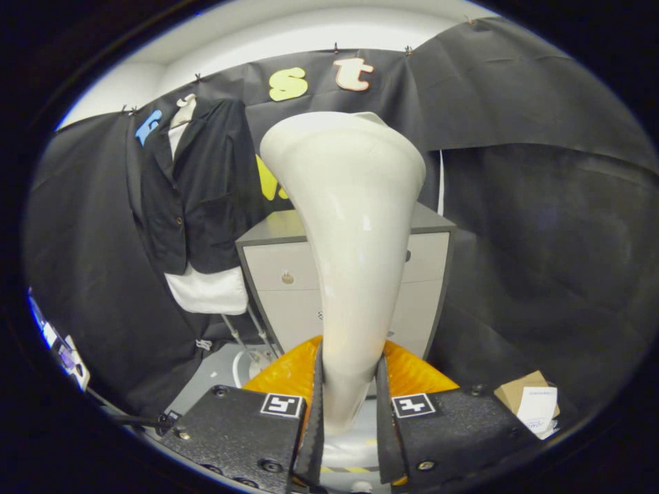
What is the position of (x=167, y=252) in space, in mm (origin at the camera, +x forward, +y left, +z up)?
(596, 551, -19)

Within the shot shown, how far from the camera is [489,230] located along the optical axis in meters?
0.677

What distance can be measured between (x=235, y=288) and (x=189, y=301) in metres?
0.216

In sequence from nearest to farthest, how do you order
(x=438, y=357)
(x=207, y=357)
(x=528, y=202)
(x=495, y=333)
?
(x=528, y=202)
(x=495, y=333)
(x=438, y=357)
(x=207, y=357)

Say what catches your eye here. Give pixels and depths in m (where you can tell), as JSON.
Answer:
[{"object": "garment steamer", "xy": [347, 226]}, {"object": "jacket", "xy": [200, 185], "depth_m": 0.542}]

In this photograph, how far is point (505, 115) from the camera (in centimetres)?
35.6

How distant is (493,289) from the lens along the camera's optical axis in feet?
2.214

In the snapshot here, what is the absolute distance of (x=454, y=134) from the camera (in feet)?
2.051

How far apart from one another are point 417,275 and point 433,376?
1.535 ft

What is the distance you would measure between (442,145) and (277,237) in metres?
0.758

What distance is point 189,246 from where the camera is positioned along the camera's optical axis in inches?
23.29

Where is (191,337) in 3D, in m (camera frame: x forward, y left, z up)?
(1.364, 1.139, -0.808)

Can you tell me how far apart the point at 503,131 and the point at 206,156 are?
86.9 centimetres

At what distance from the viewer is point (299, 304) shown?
1.915 feet

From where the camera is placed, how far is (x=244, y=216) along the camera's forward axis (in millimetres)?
621

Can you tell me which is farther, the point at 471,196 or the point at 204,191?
the point at 471,196

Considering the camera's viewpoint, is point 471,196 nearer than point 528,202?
No

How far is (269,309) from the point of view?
59.7cm
